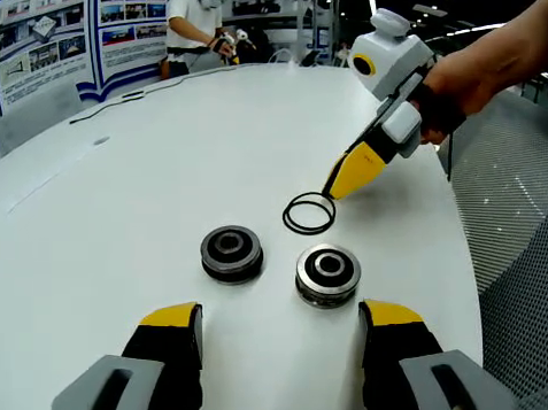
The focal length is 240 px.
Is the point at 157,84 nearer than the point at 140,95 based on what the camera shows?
No

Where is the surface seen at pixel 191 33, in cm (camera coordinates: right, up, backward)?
(-49.9, 100.9, -112.1)

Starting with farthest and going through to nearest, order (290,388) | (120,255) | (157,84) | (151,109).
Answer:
1. (157,84)
2. (151,109)
3. (120,255)
4. (290,388)

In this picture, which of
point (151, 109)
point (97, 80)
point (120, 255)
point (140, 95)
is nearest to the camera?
point (120, 255)

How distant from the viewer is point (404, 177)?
0.270 m

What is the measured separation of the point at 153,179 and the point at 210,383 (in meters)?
0.238

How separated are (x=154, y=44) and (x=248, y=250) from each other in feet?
9.252

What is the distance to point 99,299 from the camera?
0.453 feet

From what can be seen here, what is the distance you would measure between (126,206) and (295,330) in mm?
209

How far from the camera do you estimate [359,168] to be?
191mm

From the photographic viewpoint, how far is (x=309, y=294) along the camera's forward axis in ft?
0.459

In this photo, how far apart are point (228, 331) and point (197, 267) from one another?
0.189 feet

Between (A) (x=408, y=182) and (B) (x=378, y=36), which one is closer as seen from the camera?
(B) (x=378, y=36)

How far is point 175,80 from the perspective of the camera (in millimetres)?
1023

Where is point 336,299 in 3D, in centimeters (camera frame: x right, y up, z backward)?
(3.7, -5.7, -13.6)

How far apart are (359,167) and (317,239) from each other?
69mm

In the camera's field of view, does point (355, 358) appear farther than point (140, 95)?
No

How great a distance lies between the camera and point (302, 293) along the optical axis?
0.478 feet

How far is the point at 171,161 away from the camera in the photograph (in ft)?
1.008

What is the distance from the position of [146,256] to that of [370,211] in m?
0.204

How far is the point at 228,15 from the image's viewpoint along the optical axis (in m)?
2.061

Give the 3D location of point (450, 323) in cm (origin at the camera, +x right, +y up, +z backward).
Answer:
(12.1, -8.4, -12.0)

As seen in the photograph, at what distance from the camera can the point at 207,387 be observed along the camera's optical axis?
101 mm
